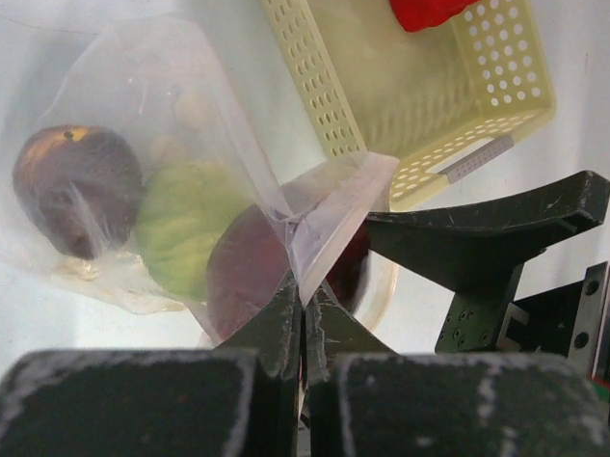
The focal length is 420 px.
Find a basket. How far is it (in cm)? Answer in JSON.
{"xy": [431, 97], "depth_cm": 42.2}
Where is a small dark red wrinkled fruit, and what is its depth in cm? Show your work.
Position in the image: (76, 172)
Edges: (51, 127), (111, 247)
Size in pixels = sqrt((111 - 51)^2 + (247 - 127)^2) = 134 px
Physical size ≈ 9.5 cm
Distance = focal length * physical size / size in pixels = 420 * 9.5 / 134 = 29.8 cm
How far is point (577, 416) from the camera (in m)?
0.03
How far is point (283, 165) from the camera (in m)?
0.37
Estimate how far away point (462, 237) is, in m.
0.18
